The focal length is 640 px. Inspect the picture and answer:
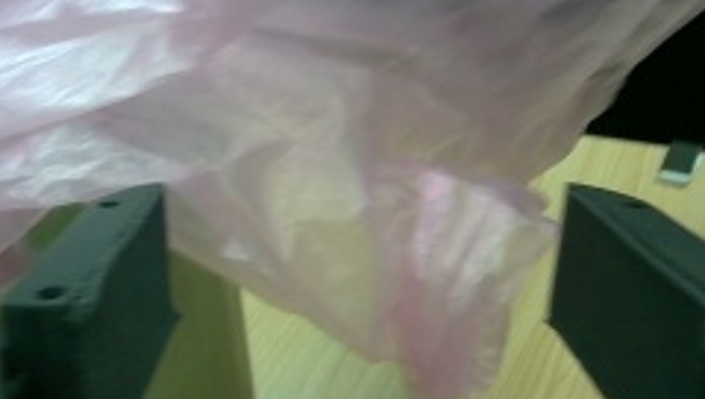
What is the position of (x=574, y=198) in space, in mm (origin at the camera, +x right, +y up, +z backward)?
(34, 0, -99)

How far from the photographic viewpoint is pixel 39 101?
0.413 ft

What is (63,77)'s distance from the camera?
0.427 feet

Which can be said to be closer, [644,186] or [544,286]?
[544,286]

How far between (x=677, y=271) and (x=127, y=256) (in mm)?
68

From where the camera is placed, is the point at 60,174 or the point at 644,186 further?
the point at 644,186

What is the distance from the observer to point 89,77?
0.130 metres

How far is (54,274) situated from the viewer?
0.073m

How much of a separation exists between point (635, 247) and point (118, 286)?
6.6 cm

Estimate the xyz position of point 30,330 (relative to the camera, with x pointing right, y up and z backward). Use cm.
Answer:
(-3.5, -1.4, -6.7)

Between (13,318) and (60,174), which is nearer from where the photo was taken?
(13,318)

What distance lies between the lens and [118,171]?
0.118 meters

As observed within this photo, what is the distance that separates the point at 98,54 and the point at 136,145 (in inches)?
1.01

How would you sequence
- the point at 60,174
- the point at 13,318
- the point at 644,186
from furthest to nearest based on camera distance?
the point at 644,186 > the point at 60,174 > the point at 13,318

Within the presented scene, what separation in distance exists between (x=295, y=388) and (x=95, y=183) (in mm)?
257

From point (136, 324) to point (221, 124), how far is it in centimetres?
5.7

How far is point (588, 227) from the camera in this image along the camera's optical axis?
0.094 m

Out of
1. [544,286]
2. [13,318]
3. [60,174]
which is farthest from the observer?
[544,286]

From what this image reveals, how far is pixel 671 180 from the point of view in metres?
0.475

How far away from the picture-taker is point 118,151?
0.122 meters

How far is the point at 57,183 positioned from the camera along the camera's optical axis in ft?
0.380

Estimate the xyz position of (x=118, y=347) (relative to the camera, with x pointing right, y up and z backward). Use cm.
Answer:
(-2.9, -1.9, -7.7)

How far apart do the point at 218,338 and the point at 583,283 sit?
0.529 ft
